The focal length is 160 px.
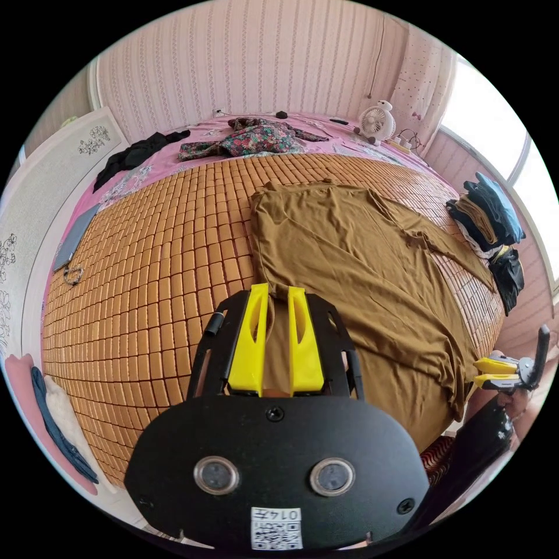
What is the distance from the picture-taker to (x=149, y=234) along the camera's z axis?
278 mm

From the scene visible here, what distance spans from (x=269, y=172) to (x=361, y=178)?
0.291 metres

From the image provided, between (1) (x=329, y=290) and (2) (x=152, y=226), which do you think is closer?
(1) (x=329, y=290)

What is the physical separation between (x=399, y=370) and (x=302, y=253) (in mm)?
247

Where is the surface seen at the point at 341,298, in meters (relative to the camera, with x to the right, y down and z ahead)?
(0.090, 0.021, 0.239)

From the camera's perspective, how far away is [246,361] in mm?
68

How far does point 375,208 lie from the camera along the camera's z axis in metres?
0.352

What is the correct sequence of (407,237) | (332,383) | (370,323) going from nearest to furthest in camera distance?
(332,383) → (370,323) → (407,237)

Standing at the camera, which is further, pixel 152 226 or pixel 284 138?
pixel 284 138

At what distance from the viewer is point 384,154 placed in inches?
24.15

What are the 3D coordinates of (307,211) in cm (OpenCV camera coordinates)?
(5.1, -14.9, 31.6)

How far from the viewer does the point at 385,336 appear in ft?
0.693

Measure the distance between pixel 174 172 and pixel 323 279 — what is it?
579mm

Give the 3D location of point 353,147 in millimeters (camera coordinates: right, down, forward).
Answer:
(340, -654, 578)

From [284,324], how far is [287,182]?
1.150 feet

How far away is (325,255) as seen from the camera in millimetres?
272

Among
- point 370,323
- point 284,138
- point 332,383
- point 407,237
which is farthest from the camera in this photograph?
point 284,138

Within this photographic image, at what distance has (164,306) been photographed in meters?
0.218

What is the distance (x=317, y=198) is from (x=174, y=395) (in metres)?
0.443

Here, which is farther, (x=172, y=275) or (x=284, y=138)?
(x=284, y=138)

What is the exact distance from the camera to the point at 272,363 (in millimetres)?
191

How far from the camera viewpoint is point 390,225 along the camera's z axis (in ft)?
1.091

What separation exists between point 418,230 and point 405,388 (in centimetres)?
39.2
